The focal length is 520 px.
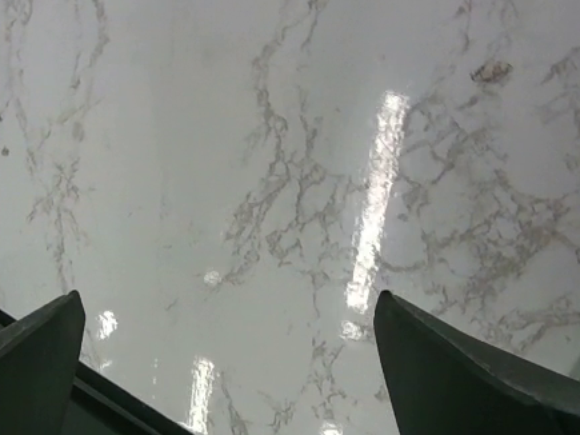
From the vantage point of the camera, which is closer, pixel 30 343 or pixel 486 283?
pixel 30 343

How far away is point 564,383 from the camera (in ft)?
0.292

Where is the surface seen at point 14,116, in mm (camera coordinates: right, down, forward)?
(-201, -74, 363)

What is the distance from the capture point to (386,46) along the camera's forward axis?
218mm

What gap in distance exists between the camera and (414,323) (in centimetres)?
12.3

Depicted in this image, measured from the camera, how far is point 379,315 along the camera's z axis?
0.494 feet

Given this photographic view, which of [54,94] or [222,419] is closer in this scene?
[222,419]

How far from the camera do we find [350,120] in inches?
9.09

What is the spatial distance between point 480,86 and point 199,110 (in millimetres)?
138

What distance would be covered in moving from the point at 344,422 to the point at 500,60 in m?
0.174

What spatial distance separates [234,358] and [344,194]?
4.56 inches

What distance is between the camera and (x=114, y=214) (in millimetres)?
322

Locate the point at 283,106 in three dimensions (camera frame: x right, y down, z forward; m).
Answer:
(-0.004, -0.052, 0.247)

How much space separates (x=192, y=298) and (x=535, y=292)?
17.6 cm

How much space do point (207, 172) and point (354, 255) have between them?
91mm

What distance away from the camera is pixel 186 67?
0.273 m

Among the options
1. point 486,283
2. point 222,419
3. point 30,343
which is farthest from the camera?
point 222,419

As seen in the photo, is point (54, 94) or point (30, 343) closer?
point (30, 343)

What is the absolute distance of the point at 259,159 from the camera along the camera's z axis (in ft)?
0.848

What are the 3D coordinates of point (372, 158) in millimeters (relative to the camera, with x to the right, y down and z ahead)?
(35, -25, 228)

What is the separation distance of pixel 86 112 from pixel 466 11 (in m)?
0.227

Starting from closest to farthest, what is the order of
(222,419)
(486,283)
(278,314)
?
1. (486,283)
2. (278,314)
3. (222,419)

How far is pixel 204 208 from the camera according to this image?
28.2cm
